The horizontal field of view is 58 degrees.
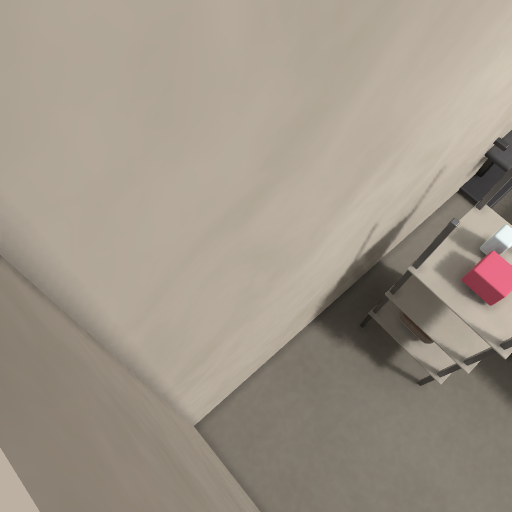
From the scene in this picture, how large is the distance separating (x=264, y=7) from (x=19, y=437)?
0.46m

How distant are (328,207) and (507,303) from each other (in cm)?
118.8

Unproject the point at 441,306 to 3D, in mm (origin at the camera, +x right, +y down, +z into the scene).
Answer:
(926, 252, 2284)

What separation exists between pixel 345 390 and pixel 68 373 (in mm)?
2547

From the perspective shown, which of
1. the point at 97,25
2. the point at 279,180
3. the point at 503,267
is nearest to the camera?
the point at 97,25

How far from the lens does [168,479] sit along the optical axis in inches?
16.51

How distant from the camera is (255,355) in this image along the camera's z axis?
2.26 metres

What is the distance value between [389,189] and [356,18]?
103.8 cm

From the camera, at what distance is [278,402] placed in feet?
8.73

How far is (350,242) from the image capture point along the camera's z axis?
1.82m

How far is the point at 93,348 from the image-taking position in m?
0.65

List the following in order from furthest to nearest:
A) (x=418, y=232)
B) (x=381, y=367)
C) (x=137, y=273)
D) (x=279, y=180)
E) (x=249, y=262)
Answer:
(x=418, y=232), (x=381, y=367), (x=249, y=262), (x=279, y=180), (x=137, y=273)

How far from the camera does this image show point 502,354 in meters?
1.86

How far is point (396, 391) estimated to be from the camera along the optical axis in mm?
2711

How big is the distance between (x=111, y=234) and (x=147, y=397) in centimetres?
45.6

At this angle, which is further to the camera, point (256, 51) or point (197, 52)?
point (256, 51)

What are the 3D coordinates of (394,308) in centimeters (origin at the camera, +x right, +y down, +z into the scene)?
(79.0, 29.9, 260.9)

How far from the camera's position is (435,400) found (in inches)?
106.21

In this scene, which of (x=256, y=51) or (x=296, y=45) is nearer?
(x=256, y=51)

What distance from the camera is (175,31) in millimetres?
421

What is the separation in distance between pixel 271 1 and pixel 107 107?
20.9 cm

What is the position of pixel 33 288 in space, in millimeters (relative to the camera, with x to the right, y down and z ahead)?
(-255, 37, 524)

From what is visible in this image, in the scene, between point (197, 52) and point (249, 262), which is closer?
point (197, 52)
